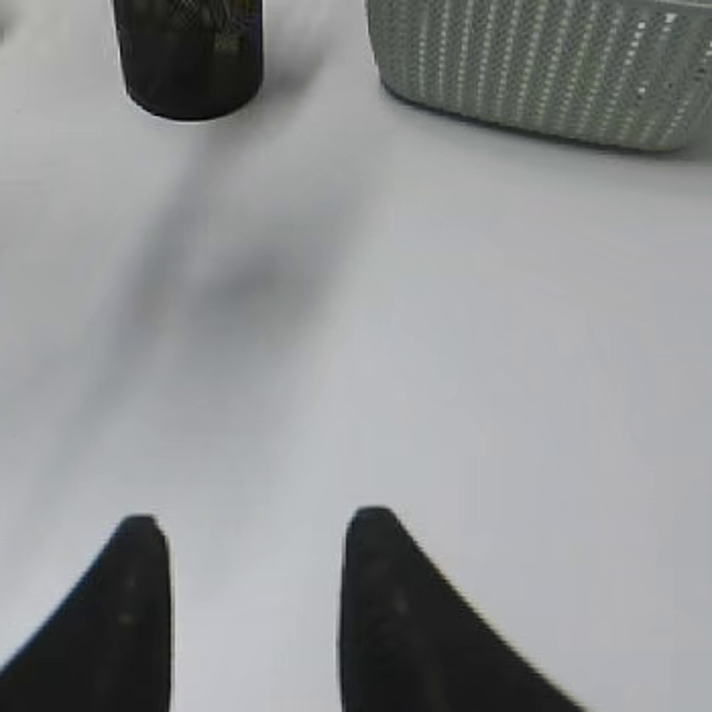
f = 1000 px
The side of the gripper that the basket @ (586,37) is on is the right.
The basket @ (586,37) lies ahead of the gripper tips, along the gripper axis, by 13.9 in.
